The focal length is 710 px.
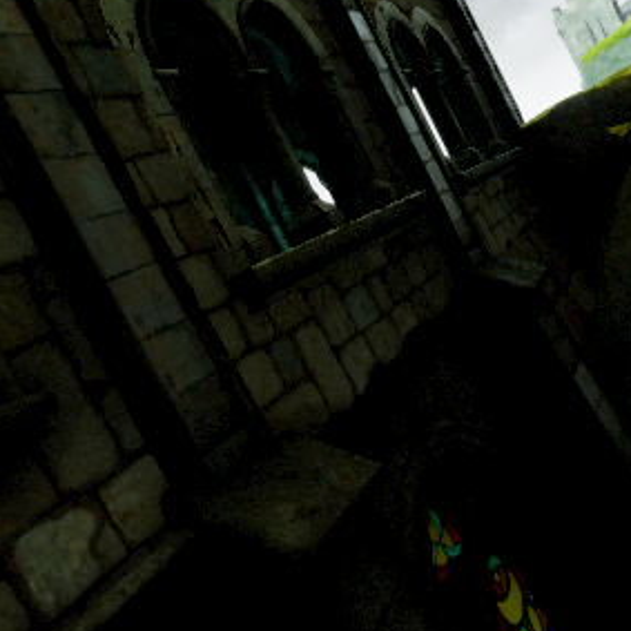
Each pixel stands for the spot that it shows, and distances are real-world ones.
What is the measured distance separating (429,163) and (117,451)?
4226mm

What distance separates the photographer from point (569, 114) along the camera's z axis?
29.0 feet

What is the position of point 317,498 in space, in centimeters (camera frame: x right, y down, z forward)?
(3, 82, 327)

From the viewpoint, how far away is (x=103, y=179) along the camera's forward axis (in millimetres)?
3462

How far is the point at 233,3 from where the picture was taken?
4935 millimetres

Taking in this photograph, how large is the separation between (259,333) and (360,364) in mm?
903

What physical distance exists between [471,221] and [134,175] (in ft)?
12.5

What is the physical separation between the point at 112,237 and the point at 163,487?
115 cm

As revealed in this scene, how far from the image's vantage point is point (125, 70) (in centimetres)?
382

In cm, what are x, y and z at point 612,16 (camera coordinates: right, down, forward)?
(2532, -2547, 5735)

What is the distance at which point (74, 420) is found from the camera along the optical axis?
3.01 meters

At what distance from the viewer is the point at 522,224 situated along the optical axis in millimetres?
8521

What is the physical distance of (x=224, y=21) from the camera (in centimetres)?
472

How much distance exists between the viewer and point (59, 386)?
3.01 m

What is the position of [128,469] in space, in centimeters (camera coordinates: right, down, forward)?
(-77, 64, 313)

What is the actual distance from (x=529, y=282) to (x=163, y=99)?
3.51m

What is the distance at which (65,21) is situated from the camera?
3.61 m
